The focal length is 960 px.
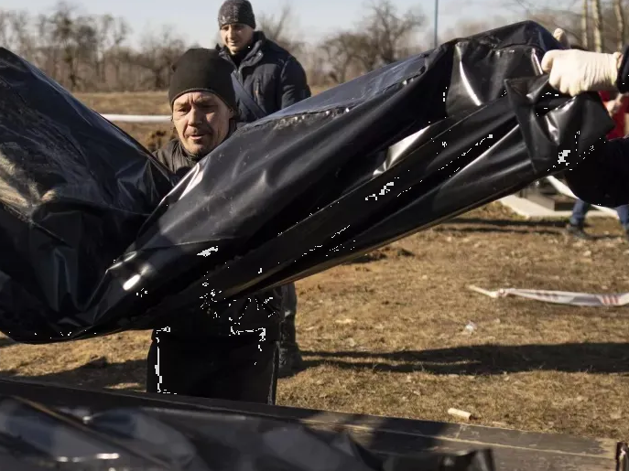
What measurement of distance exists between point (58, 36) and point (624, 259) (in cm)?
2291

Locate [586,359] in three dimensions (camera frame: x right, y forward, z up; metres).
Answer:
(1.75, 6.29, -0.80)

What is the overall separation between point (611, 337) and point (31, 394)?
215 inches

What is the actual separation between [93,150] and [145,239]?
0.39 meters

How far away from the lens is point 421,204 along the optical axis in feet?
7.11

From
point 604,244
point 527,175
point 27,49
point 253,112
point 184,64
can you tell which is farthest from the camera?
point 27,49

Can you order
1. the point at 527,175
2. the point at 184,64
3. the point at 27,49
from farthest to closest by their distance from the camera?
the point at 27,49 → the point at 184,64 → the point at 527,175

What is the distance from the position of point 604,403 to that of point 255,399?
304 cm

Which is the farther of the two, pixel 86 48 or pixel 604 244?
pixel 86 48

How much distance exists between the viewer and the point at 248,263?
2193 millimetres

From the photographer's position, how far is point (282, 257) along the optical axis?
7.22 ft

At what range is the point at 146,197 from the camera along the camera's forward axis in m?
2.41

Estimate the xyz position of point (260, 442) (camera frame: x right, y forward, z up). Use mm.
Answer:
(-95, 1703, -364)

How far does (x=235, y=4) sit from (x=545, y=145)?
5.11 m

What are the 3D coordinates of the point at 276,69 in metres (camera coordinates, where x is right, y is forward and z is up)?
(-0.26, 6.74, 1.16)

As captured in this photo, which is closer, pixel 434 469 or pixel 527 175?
pixel 434 469

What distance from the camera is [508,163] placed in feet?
6.86

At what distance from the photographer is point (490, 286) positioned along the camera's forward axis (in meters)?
8.36

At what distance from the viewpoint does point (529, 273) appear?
8.92m

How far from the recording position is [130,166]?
8.17 ft

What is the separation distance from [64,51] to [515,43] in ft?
92.0

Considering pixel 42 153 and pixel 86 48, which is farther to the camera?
pixel 86 48

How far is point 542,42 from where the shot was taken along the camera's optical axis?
2.25 meters
